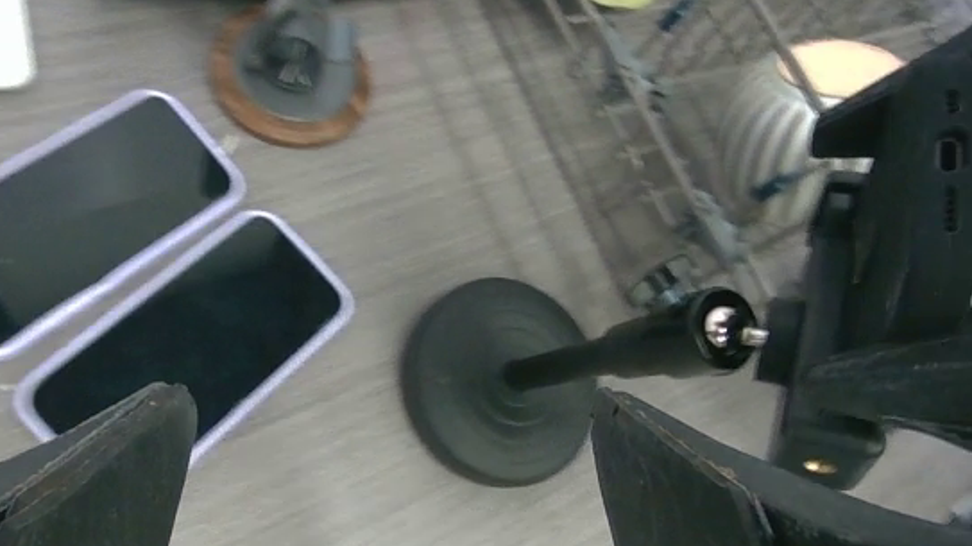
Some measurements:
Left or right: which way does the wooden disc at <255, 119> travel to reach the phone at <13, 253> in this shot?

left

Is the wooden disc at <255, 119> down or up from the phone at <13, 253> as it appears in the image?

up

